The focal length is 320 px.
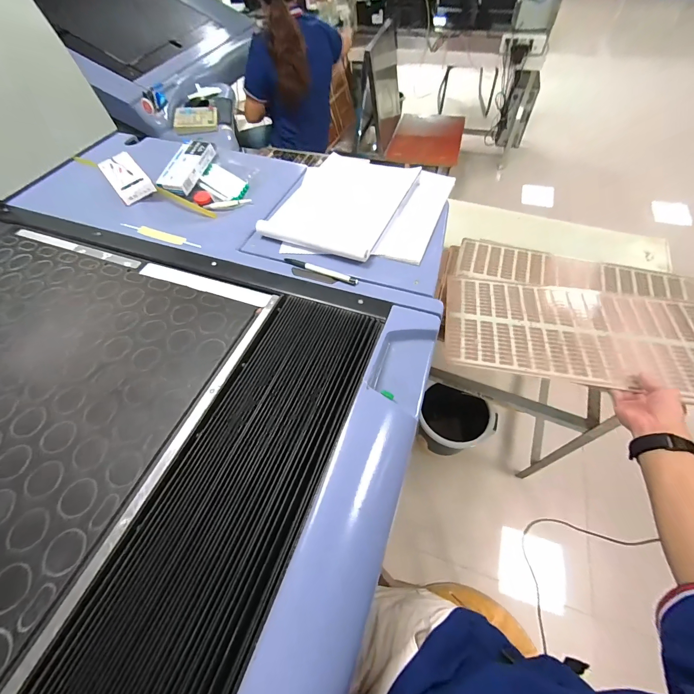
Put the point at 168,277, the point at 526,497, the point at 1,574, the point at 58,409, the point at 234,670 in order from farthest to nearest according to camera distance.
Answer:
the point at 526,497, the point at 168,277, the point at 58,409, the point at 1,574, the point at 234,670

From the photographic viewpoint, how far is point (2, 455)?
39.2 centimetres

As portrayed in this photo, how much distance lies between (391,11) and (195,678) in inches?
105.69

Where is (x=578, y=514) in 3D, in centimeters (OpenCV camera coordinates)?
(81.8, 59.4, 112.6)

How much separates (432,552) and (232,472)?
3.372 ft

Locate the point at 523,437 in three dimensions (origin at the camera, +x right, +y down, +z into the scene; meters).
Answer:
(0.663, 0.343, 1.198)

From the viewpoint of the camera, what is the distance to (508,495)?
1188 millimetres

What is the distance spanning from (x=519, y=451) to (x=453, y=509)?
331mm

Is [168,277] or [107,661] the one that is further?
[168,277]

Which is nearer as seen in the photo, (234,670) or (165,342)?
(234,670)

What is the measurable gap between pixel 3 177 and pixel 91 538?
849 millimetres

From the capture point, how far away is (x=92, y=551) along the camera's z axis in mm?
332

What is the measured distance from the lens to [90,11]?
142.3 cm

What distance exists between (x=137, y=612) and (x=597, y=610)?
126.1cm

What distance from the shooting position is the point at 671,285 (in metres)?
0.670

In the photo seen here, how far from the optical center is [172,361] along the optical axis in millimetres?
460

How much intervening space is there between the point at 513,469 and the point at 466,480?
187 millimetres

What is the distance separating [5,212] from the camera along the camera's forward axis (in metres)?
0.713

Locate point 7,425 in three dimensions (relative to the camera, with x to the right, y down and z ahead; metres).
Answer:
(-0.442, 0.103, 0.415)

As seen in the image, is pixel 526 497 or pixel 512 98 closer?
pixel 526 497

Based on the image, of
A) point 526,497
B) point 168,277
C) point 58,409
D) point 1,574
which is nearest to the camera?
point 1,574

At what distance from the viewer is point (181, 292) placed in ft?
1.757

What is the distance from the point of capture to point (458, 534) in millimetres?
1136
